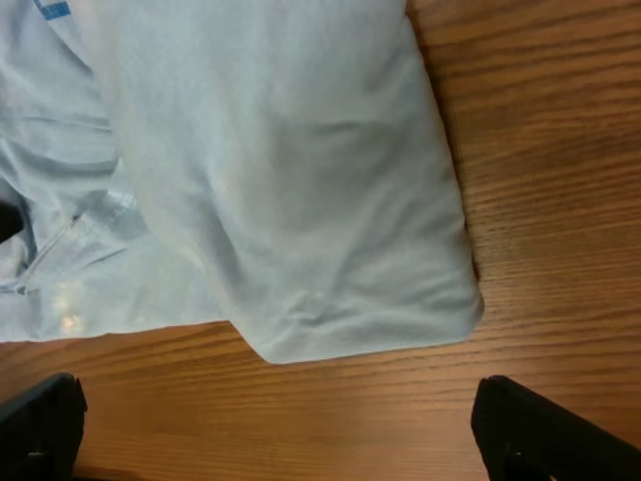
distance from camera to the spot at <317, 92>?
184 mm

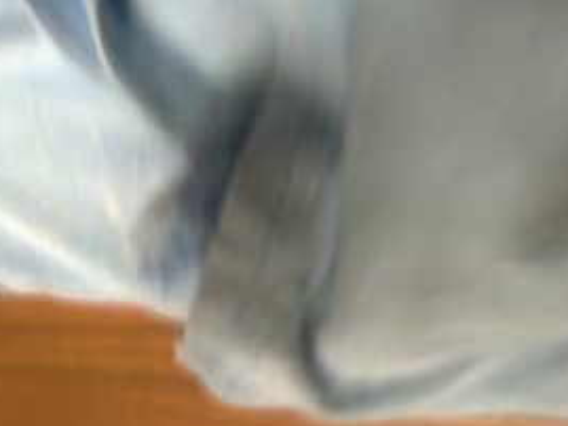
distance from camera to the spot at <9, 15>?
149 mm

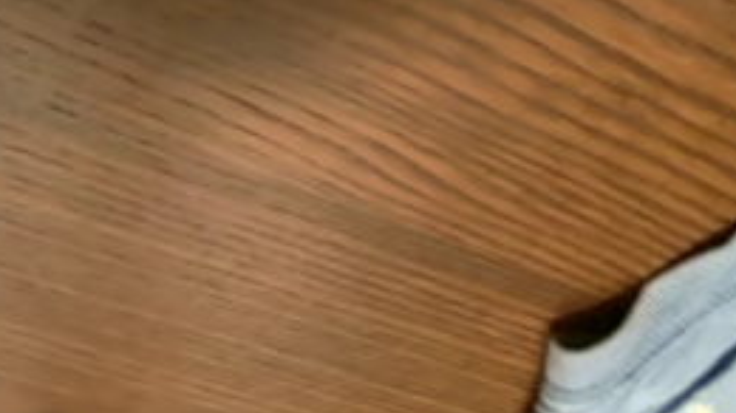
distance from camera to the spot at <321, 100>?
194 mm

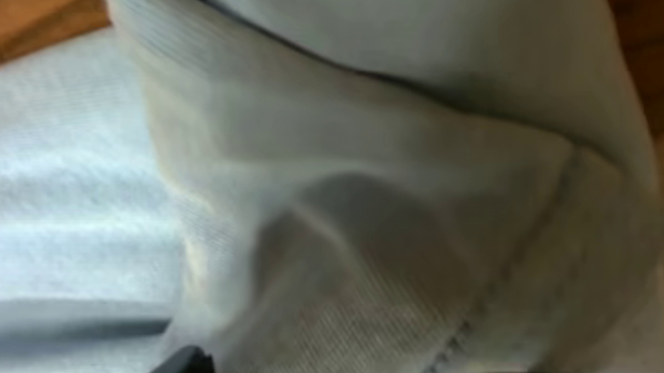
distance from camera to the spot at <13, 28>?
125 mm

